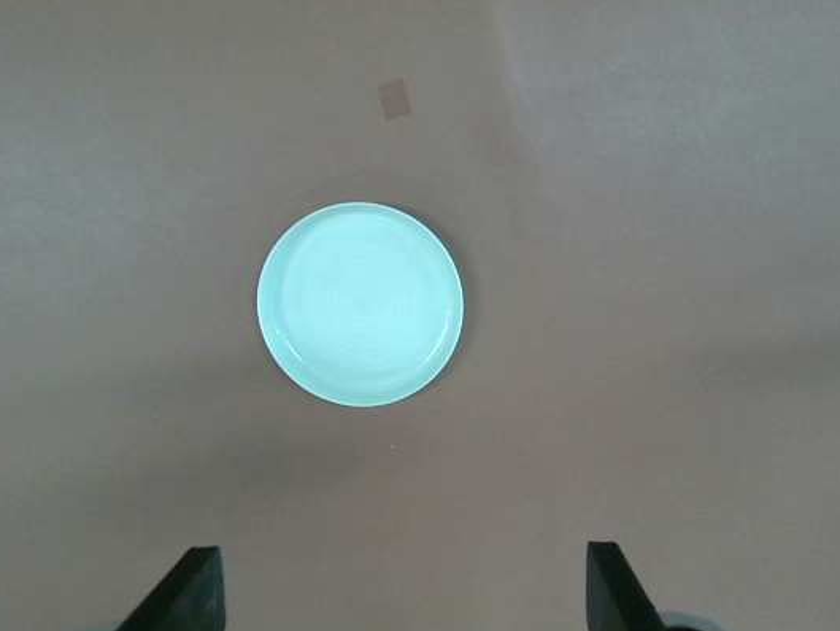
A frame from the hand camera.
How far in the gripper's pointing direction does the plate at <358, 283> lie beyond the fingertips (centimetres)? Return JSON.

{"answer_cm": 40.4}

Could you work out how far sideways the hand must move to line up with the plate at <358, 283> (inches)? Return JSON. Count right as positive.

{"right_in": -2.8}

